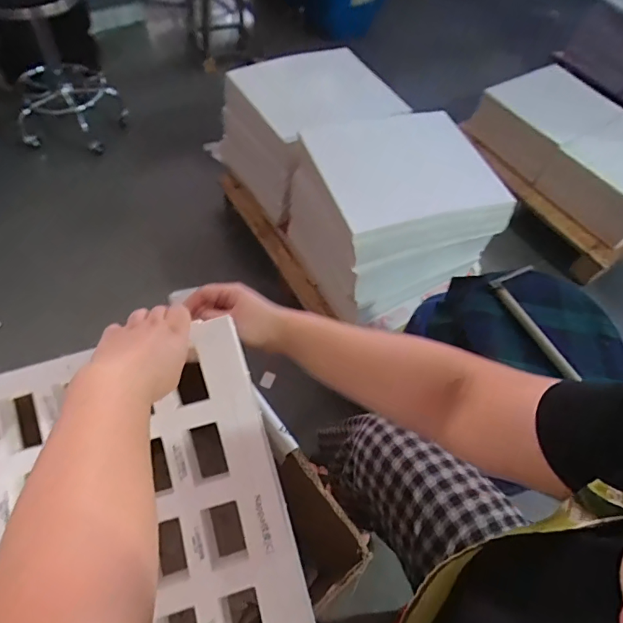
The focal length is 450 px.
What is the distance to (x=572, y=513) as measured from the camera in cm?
30.6

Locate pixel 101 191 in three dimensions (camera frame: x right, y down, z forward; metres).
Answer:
(-0.807, -0.461, 1.737)

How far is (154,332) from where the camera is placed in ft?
1.371

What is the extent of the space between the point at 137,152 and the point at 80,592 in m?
1.875

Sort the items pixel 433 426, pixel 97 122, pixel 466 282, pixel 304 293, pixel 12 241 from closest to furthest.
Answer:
pixel 433 426, pixel 466 282, pixel 304 293, pixel 12 241, pixel 97 122

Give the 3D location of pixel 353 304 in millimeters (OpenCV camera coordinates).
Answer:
(108, -17, 1146)

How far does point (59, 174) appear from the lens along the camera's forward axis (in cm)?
169.0

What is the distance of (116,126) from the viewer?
71.08 inches

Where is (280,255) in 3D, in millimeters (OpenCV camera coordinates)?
(-91, -166, 1334)

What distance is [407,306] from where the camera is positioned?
127.2 cm

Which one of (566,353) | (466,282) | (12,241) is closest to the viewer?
(566,353)

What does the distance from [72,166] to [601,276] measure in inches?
76.22

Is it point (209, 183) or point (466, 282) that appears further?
point (209, 183)

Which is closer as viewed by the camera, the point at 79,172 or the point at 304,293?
the point at 304,293

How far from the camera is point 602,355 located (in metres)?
0.762

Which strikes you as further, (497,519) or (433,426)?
(497,519)

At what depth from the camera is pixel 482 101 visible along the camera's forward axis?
68.46 inches

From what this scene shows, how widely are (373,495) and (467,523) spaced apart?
127 millimetres

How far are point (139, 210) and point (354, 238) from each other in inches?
43.03

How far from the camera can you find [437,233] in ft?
3.407

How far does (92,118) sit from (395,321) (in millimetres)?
1484

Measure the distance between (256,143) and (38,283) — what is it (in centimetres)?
103.8

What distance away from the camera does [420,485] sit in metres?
0.590
